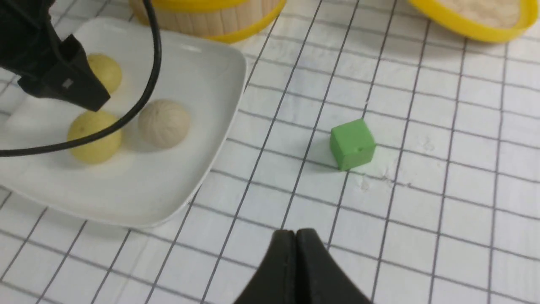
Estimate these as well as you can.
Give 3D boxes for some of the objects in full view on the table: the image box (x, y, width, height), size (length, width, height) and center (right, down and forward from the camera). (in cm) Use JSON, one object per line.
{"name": "green cube", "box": [330, 119, 46, 52], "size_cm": [4.0, 3.7, 3.6], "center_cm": [8.2, -0.3, 39.1]}

